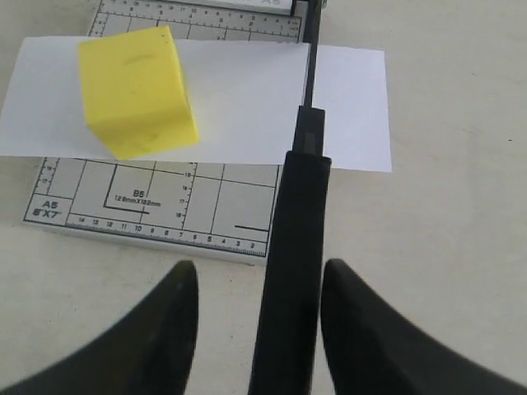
- left/right + up/down from the tool axis to the yellow cube located at (137, 113)
- Left: 7.4 cm, up: 2.3 cm.
- left/right + up/down from the tool axis to the paper located at (245, 85)
- Left: 1.0 cm, up: 2.9 cm.
- What's the remaining forward stroke to the paper located at (245, 85)?
- 22.8 cm.
